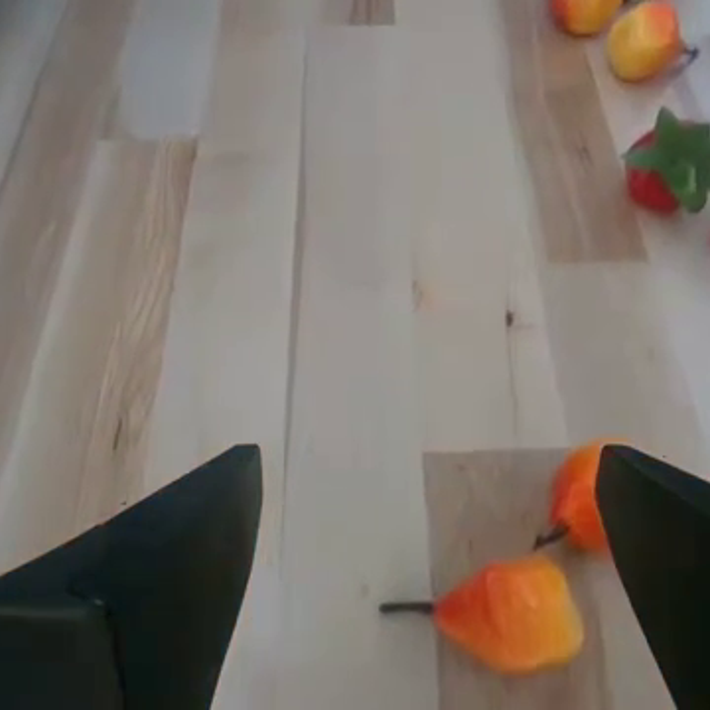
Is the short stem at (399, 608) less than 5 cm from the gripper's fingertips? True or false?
False
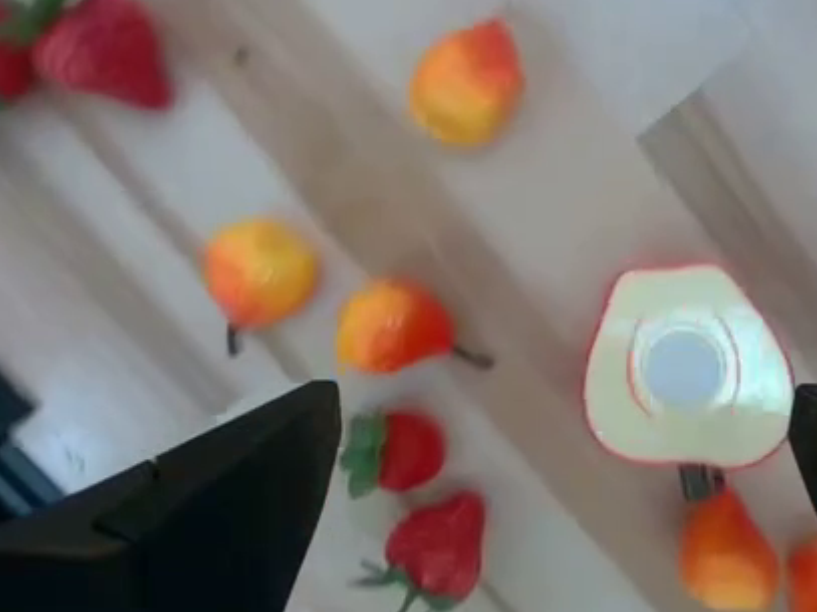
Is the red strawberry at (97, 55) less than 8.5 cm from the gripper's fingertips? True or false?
False
